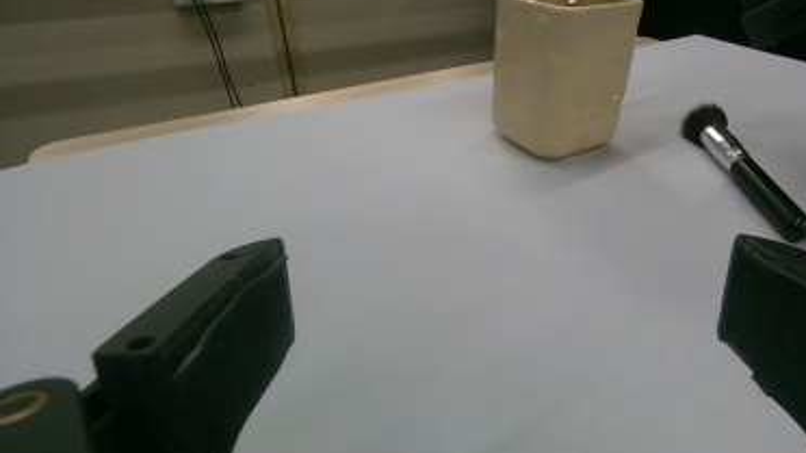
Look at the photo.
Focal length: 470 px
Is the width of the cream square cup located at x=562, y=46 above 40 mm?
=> yes
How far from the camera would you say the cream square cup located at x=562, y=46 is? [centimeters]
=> 30.1
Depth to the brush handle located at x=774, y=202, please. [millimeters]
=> 288
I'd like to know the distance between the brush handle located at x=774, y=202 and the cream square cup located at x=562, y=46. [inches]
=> 6.4
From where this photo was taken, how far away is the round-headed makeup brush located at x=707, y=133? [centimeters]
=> 36.7
